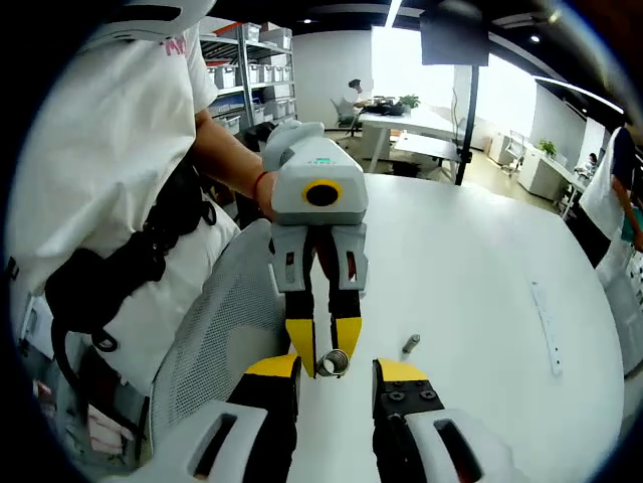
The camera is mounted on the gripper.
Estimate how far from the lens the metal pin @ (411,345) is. ~29.3 cm.
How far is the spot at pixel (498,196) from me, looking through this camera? ~67.3 cm.
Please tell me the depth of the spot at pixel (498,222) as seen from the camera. ~55.2 cm.
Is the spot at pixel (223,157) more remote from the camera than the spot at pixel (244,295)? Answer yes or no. No.
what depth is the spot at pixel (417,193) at ~65.8 cm.
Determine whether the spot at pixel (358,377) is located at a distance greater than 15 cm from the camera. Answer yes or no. Yes.
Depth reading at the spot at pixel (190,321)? ~23.8 cm.
